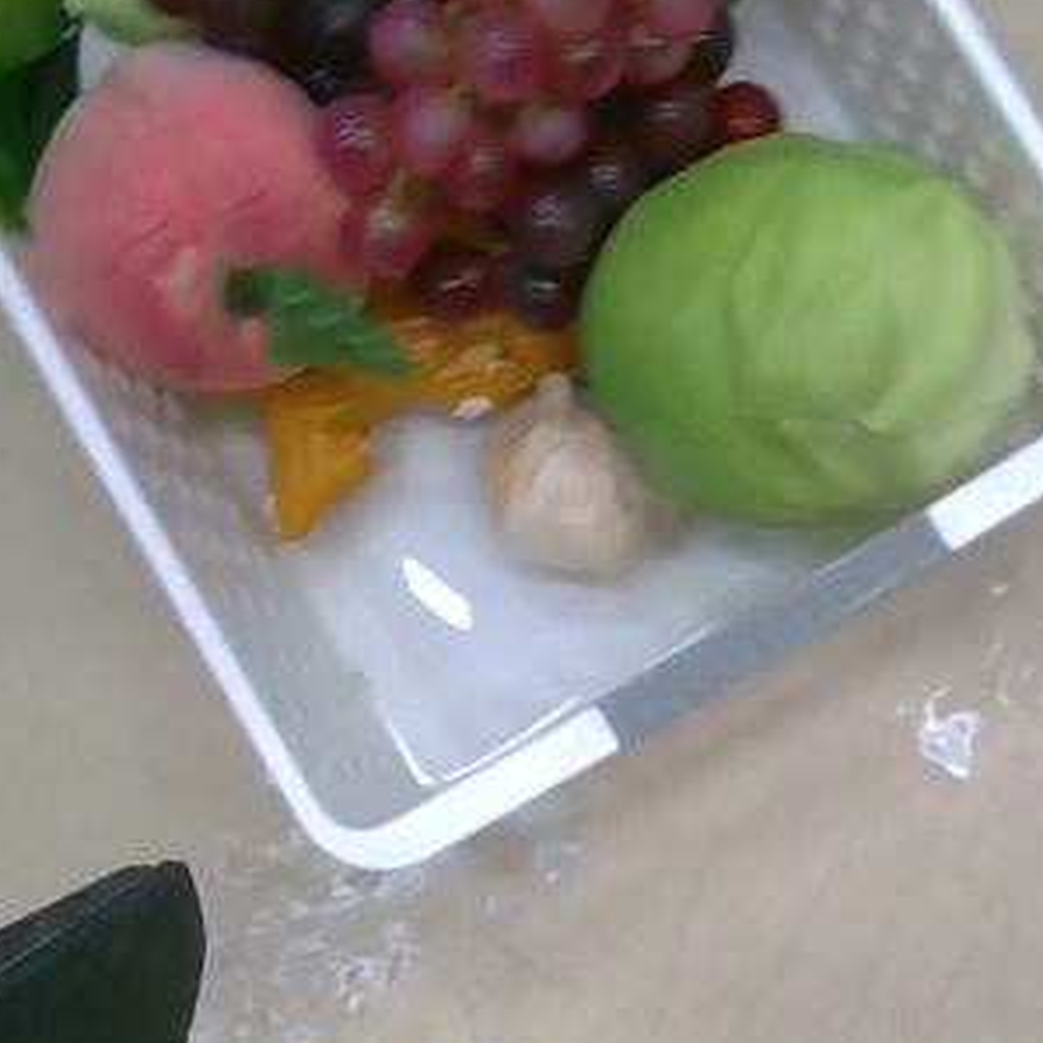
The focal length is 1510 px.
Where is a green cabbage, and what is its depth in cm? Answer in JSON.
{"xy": [796, 327], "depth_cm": 30.3}
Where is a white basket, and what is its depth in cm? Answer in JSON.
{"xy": [435, 680], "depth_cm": 39.4}
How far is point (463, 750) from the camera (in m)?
0.39
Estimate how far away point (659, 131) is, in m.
0.34
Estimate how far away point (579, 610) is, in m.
0.39
